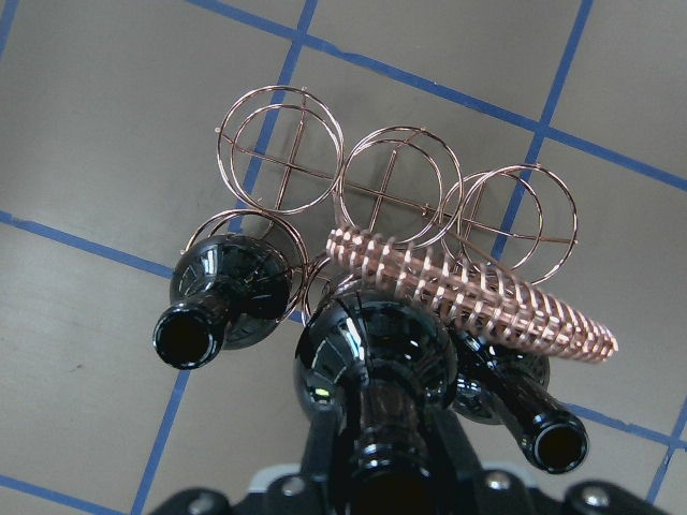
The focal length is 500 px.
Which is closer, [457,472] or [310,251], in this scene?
[457,472]

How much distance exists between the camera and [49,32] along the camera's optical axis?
0.431m

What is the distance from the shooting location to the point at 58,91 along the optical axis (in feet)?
1.428

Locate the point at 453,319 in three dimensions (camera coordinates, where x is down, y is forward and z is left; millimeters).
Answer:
(19, 143, -30)

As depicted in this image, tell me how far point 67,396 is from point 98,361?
4.5cm

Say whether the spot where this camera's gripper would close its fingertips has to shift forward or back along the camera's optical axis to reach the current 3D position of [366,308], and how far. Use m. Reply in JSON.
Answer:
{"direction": "forward", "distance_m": 0.046}

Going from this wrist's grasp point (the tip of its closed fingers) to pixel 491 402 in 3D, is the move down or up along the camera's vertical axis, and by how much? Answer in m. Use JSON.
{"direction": "down", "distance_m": 0.025}

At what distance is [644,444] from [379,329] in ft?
1.435

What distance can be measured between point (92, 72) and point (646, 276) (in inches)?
21.47

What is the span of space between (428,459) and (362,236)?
6.2cm

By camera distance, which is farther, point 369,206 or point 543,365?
point 369,206

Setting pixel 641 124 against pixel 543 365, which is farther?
pixel 641 124

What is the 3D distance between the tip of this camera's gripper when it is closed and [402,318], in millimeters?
56

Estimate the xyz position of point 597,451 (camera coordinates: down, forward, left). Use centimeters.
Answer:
(19.5, 48.9, -24.5)

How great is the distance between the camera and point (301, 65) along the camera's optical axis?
1.461ft

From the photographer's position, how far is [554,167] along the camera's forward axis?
0.464m

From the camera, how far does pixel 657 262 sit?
0.476m

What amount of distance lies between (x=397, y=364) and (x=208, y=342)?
79 mm

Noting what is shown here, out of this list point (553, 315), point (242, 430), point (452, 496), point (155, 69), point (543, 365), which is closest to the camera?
point (452, 496)

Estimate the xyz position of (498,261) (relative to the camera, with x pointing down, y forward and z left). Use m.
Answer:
(0.007, 0.467, -0.140)

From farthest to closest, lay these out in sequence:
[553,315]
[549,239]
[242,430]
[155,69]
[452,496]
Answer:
[242,430] > [155,69] > [549,239] > [553,315] > [452,496]

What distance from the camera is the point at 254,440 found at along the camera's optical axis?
0.472 m

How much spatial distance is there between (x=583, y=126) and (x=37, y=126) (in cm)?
49.6

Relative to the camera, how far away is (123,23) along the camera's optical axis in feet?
1.422

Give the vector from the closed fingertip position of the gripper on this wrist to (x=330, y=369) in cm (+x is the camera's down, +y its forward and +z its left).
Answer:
(-1.5, 3.4, 1.9)

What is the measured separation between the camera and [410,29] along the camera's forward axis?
44.7 cm

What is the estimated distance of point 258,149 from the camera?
0.448 m
